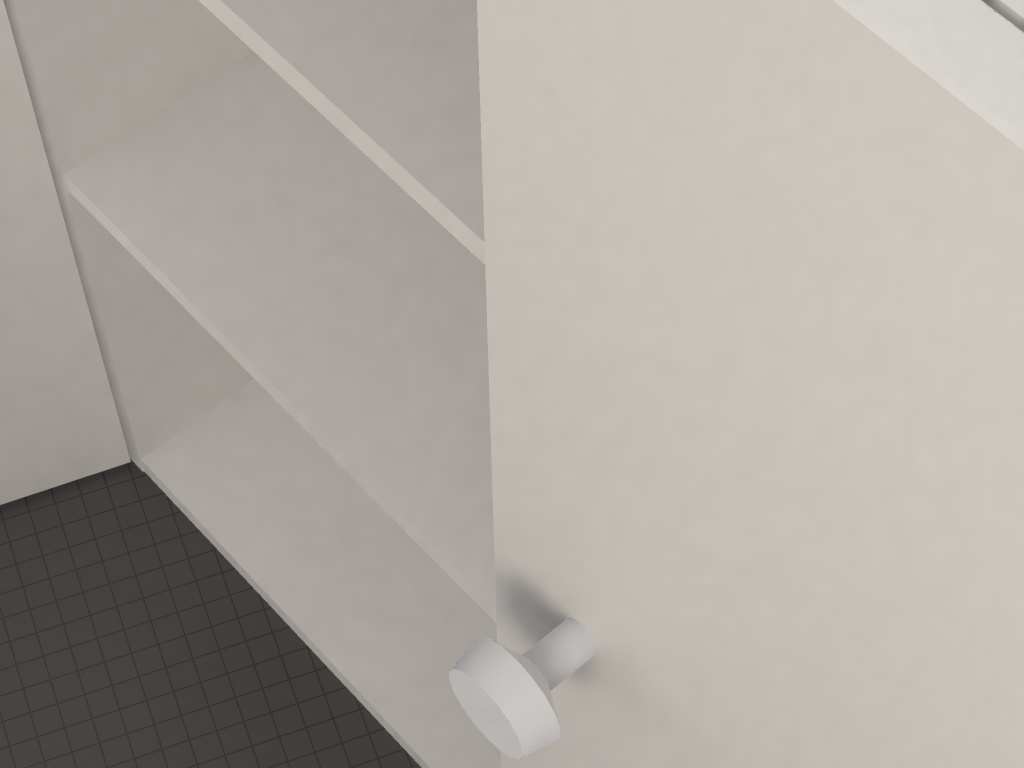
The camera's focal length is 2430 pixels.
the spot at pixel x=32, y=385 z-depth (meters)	0.774
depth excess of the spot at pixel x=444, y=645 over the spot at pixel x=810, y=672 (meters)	0.345
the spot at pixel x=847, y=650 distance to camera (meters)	0.423
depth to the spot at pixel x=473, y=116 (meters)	0.500
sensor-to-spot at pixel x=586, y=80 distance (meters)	0.374
